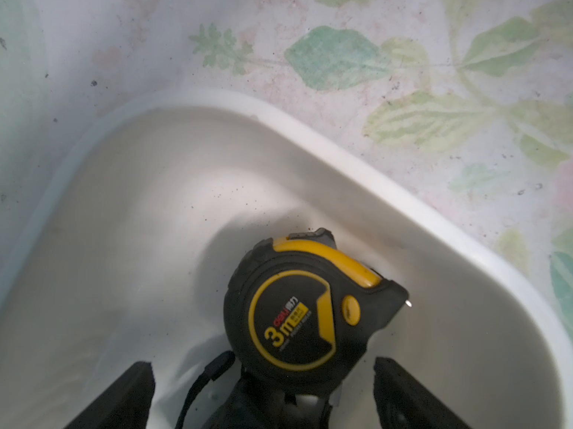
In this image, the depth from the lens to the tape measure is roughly 9.4 cm.
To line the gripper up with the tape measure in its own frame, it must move 2.0 cm up.
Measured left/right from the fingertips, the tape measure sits 1.7 cm right.
